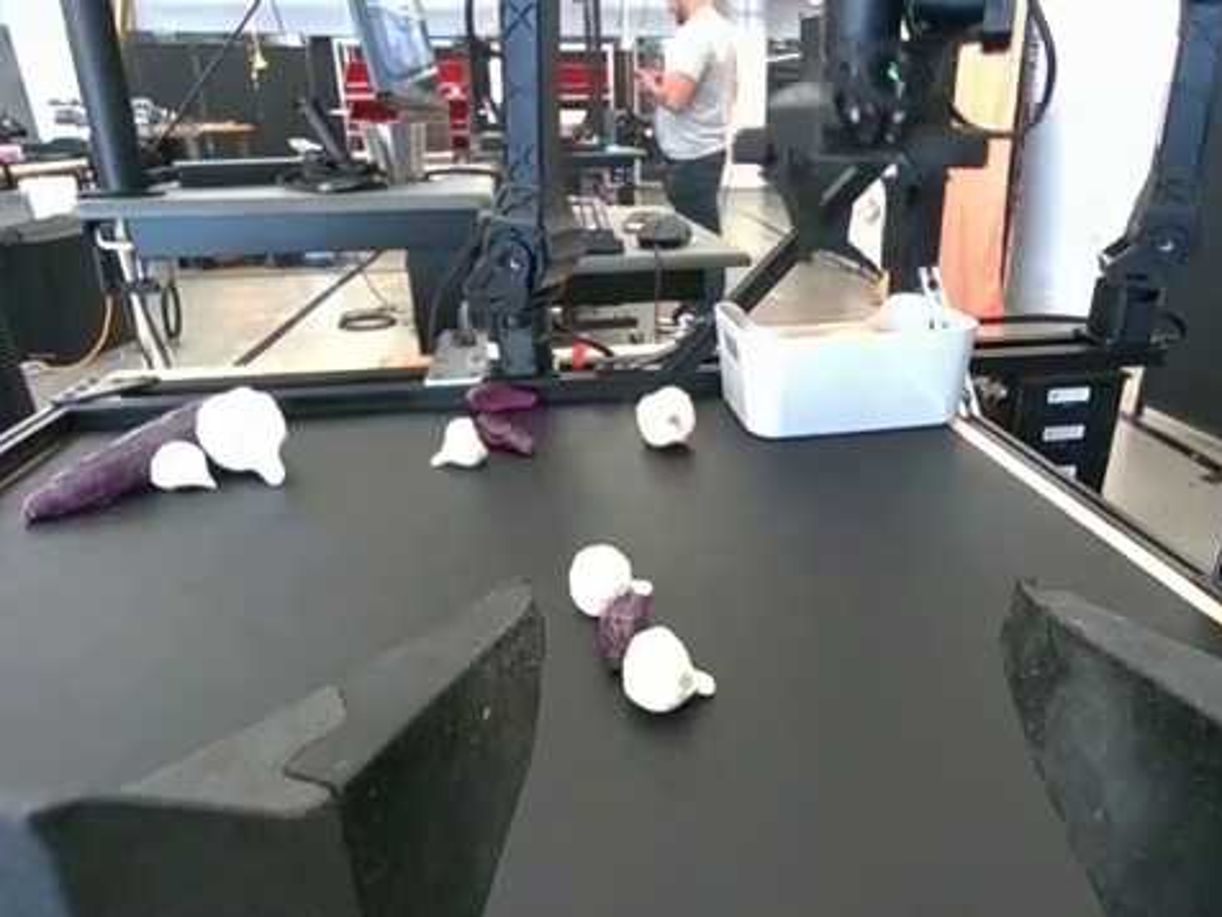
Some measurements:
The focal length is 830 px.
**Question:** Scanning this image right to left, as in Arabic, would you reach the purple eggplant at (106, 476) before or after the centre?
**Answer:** after

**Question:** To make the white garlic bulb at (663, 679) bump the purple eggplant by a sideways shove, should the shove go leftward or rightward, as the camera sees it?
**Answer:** leftward

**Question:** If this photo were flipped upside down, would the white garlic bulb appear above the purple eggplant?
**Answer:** yes

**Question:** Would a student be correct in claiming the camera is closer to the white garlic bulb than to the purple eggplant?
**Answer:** yes

